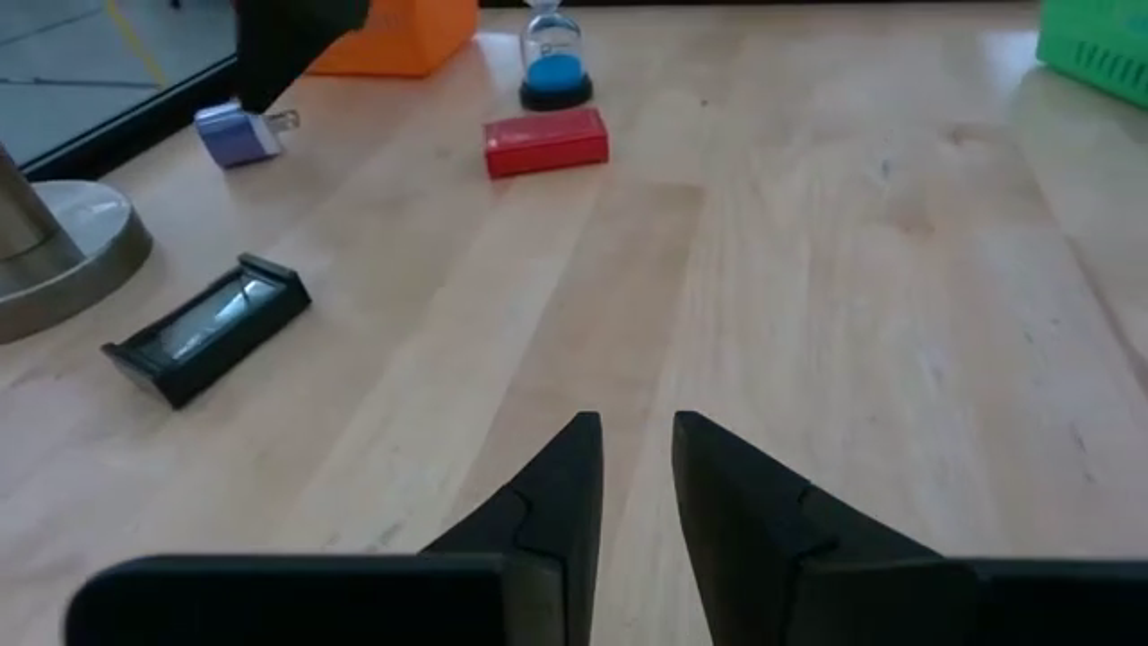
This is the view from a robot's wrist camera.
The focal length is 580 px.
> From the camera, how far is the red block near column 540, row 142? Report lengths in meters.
Approx. 0.285 meters
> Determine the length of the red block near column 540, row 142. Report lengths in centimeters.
Approx. 6.0 centimeters
